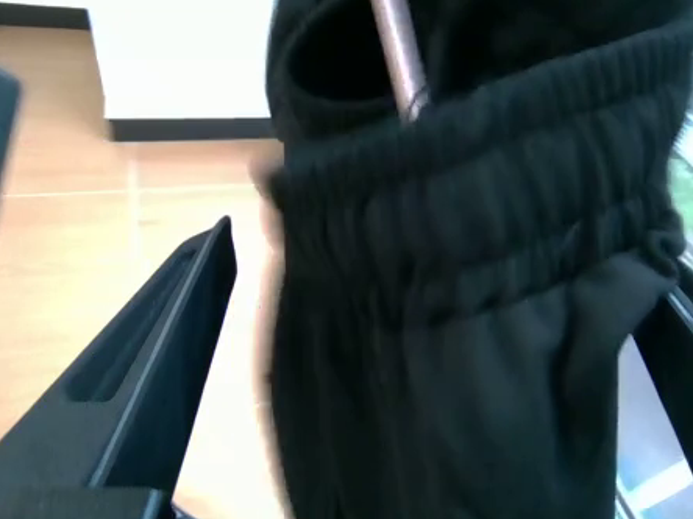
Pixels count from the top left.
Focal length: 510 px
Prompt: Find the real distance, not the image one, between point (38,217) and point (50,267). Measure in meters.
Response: 0.21 m

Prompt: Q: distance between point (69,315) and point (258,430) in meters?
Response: 0.56 m

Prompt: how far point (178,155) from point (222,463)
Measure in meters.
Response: 1.02 m

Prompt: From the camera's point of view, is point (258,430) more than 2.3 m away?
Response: no

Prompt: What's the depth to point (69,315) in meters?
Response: 1.27 m

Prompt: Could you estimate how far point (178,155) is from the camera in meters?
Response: 1.68 m

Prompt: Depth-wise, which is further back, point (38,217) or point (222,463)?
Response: point (38,217)

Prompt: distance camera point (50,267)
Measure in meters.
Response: 1.35 m

